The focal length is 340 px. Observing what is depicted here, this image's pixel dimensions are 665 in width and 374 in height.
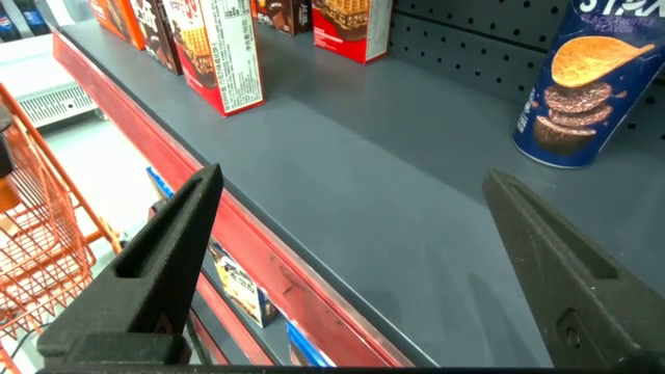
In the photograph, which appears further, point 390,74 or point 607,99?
point 390,74

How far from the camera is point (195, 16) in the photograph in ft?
1.055

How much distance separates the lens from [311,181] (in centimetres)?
30.8

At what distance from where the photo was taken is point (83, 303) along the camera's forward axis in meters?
0.069

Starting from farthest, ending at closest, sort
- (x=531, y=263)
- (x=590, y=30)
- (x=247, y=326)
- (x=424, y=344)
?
1. (x=247, y=326)
2. (x=590, y=30)
3. (x=424, y=344)
4. (x=531, y=263)

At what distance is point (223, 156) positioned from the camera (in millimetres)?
329

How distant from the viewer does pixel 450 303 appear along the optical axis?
22.9 cm

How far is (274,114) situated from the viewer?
381mm

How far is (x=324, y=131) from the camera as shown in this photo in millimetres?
360

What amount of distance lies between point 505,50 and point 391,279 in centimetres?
29.8

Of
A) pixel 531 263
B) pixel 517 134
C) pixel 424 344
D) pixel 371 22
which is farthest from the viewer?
pixel 371 22

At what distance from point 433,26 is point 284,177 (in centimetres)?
27.3

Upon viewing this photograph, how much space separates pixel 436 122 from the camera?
37.3 cm

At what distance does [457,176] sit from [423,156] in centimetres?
3.8

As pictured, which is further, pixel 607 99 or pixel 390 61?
pixel 390 61

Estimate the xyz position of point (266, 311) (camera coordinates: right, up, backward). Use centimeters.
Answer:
(-12.1, -22.8, -60.8)

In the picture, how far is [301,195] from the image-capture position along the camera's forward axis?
295mm

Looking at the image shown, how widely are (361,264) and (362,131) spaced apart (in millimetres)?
159

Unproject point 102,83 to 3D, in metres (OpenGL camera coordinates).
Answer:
(-0.297, 0.127, -0.436)

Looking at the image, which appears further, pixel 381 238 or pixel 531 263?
pixel 381 238

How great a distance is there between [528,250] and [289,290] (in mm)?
197

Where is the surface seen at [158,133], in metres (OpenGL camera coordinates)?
(-0.186, 0.052, -0.361)

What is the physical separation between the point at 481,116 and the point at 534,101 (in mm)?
68
